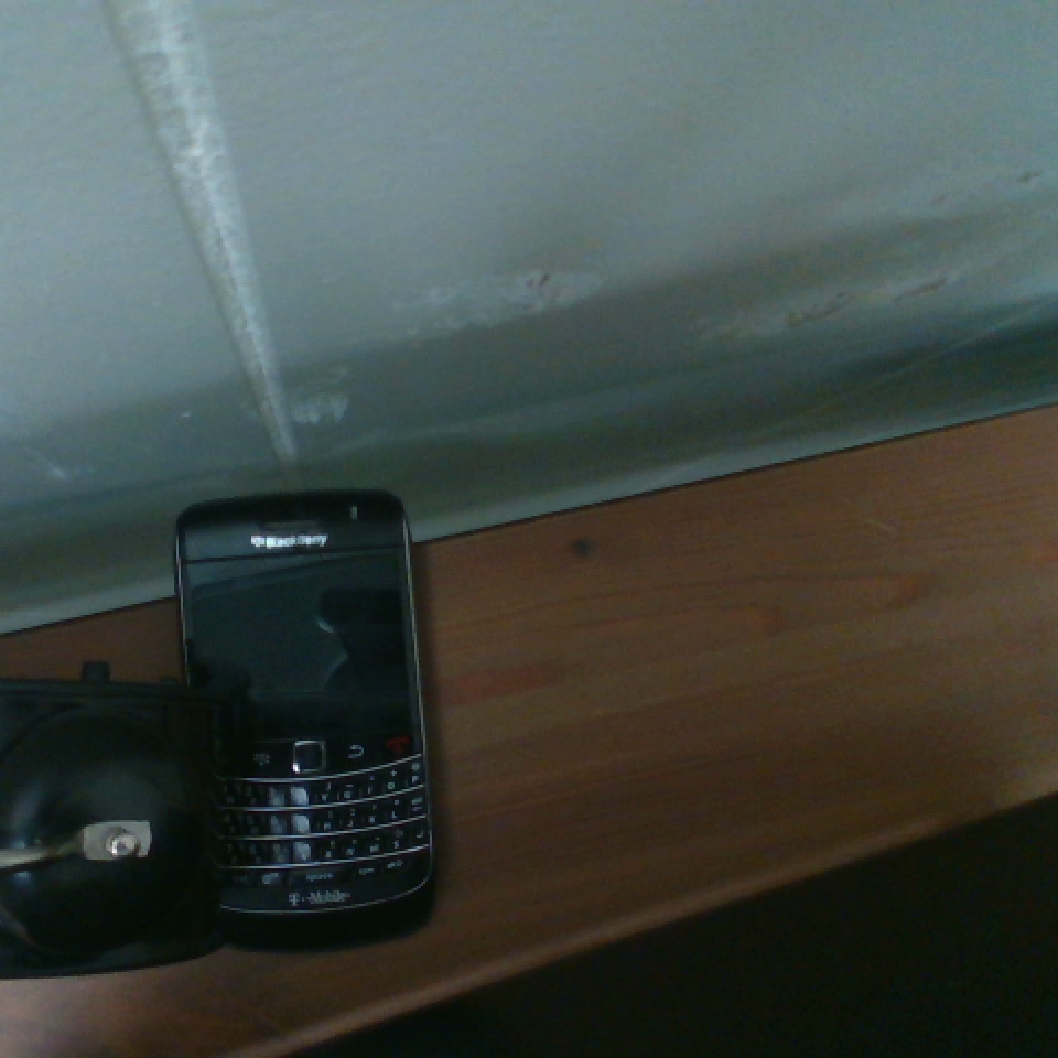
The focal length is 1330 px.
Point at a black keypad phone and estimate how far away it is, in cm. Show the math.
Pixel: (305, 706)
Opposite edges: (287, 496), (323, 916)
Size in pixels = sqrt((323 - 287)^2 + (916 - 496)^2) = 422 px
Actual size: about 10.4 cm
Distance from the camera = focal length * actual size / size in pixels = 1330 * 10.4 / 422 = 32.8 cm
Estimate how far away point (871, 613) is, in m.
0.354
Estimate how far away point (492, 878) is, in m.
0.347
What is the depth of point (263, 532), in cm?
33.4
